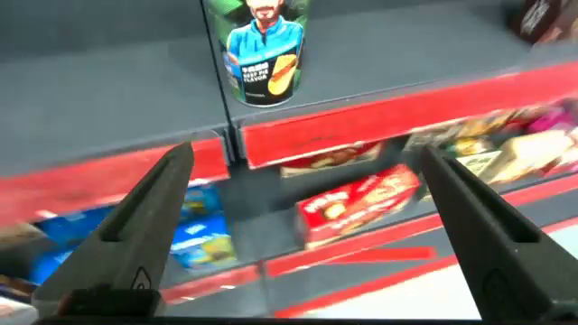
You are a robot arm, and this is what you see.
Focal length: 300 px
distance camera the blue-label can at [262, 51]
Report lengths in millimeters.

I'd estimate 220 millimetres.

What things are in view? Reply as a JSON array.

["gripper jaws", "gray shelves", "red shelf edges", "can-shaped container", "red box", "blue packages", "assorted blurry packages"]

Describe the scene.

A dark gripper reaches toward gray store-style shelves with red edges. A can-shaped container with a picture of a person in blue stands on the upper shelf, and boxed and bagged goods sit on the shelf below. Parts of the image are blurry.

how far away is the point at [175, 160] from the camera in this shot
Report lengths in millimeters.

About 109 millimetres.

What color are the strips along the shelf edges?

The strips along the shelf edges are red.

